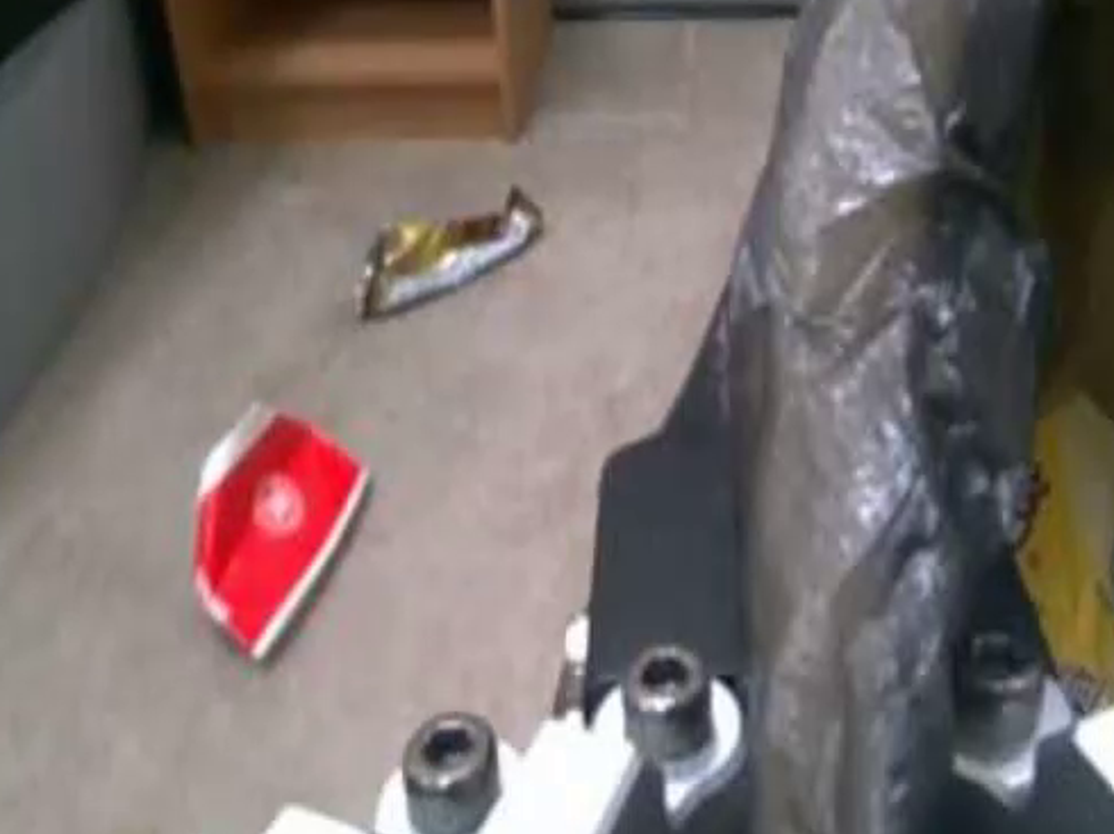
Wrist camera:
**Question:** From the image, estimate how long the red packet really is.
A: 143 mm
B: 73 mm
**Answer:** A: 143 mm

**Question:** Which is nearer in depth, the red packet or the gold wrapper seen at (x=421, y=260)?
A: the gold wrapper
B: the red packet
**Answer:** B: the red packet

